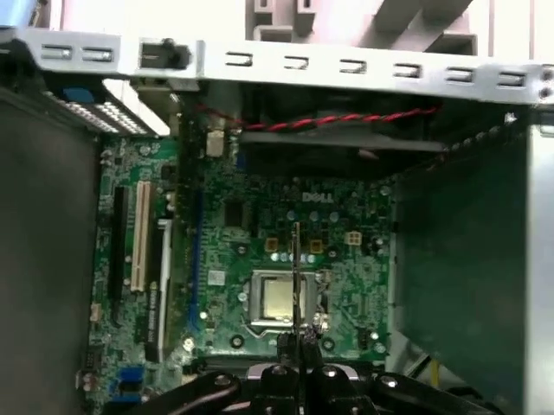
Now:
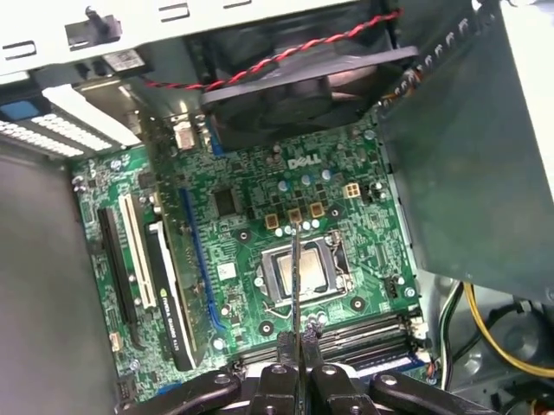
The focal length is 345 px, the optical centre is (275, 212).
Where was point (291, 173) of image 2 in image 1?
[302, 205]
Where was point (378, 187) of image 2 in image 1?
[379, 242]
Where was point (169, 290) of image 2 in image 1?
[159, 285]
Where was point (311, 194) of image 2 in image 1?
[315, 230]
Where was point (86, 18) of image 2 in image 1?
[163, 44]
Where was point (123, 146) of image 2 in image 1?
[156, 136]
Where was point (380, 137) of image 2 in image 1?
[394, 195]
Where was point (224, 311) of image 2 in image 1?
[203, 315]
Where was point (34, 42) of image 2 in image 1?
[112, 51]
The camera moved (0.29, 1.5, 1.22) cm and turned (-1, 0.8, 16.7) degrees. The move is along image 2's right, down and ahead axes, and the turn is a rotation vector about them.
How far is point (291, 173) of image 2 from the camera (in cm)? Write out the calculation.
In image 1: (302, 205)
Lens distortion: small
With the camera's turn undone = (302, 205) rotated by (1, -0.8, -16.7) degrees = (293, 192)
Disparity in y = 192 - 173 = 19 px
Pixels from centre = 192 - 212 = -20 px
Depth = (focal length * move down - pixels from centre * move ahead) / disparity = (345 * 1.5 - (-20) * 1.22) / 19 = (517.5 - (-24.4)) / 19 = 541.9 / 19 = 28.5 cm
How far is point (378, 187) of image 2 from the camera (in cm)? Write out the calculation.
In image 1: (379, 242)
Lens distortion: small
With the camera's turn undone = (379, 242) rotated by (1, -0.8, -16.7) degrees = (377, 206)
Disparity in y = 206 - 187 = 19 px
Pixels from centre = 206 - 212 = -6 px
Depth = (focal length * move down - pixels from centre * move ahead) / disparity = (345 * 1.5 - (-6) * 1.22) / 19 = (517.5 - (-7.32)) / 19 = 524.82 / 19 = 27.6 cm
